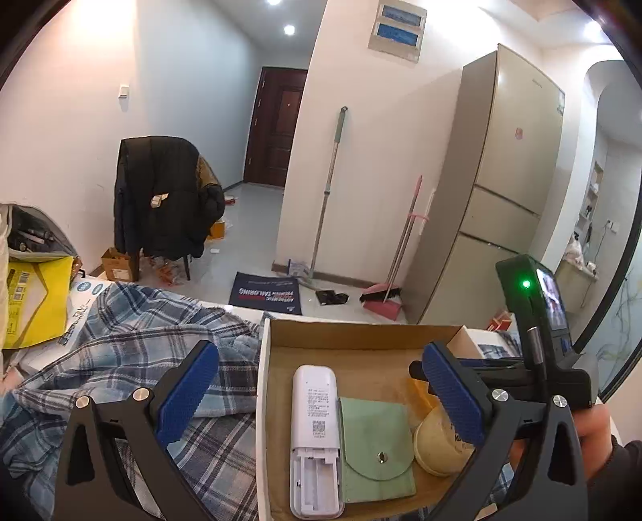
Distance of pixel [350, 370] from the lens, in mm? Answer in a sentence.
In camera coordinates, pixel [350, 370] has a depth of 238 mm.
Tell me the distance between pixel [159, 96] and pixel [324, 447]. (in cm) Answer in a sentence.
From pixel [159, 96] to pixel [324, 447] it is 234.4 cm.
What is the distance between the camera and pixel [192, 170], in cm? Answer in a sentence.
The estimated depth of pixel [192, 170] from the camera is 104.2 cm.
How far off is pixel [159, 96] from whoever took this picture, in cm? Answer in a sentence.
From the lens, pixel [159, 96] is about 130.3 cm away.
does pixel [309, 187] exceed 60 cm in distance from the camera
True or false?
true
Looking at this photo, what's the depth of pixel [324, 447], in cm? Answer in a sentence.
The z-distance from the camera to pixel [324, 447] is 15.1 cm.
